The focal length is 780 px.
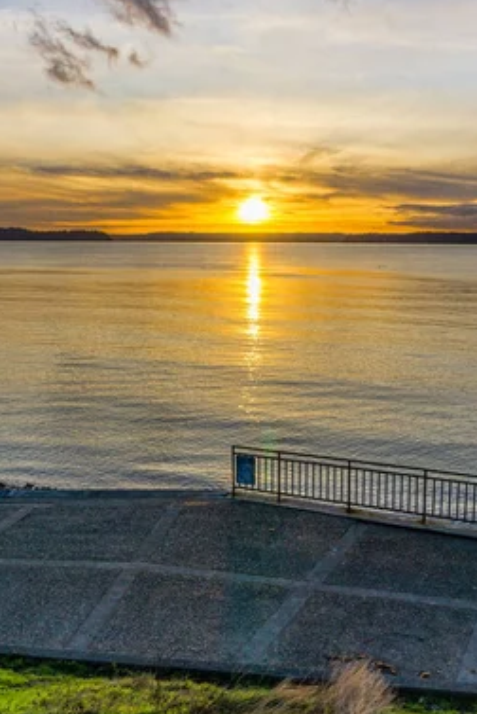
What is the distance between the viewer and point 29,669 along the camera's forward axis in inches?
456

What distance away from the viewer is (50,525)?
17569 mm

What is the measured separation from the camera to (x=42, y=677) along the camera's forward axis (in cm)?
1126

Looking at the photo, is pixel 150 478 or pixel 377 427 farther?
pixel 377 427

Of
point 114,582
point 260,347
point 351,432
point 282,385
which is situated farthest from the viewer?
point 260,347

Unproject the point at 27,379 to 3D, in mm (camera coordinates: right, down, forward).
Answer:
(-13242, 1431, 49938)

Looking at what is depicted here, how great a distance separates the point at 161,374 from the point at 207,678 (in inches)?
1635

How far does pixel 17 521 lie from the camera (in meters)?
17.9

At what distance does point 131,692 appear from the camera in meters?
10.2

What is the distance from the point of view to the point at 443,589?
13.8m

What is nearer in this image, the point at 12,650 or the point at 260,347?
the point at 12,650

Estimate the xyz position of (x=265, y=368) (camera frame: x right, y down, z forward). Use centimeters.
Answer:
(193, 80, 5458)

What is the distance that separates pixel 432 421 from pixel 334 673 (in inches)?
1159

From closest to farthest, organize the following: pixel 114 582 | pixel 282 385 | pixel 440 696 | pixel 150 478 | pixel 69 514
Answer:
1. pixel 440 696
2. pixel 114 582
3. pixel 69 514
4. pixel 150 478
5. pixel 282 385

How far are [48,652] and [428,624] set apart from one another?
5922 mm

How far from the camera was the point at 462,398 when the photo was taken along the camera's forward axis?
144ft

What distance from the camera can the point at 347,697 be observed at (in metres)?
9.44

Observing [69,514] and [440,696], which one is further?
[69,514]

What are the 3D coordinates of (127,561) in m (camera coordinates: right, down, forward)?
(-2.13, 3.94, 15.36)

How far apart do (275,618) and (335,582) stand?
1779mm

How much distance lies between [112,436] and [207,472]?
23.9 ft

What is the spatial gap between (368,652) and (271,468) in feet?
60.3

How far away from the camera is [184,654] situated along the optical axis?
1180 centimetres
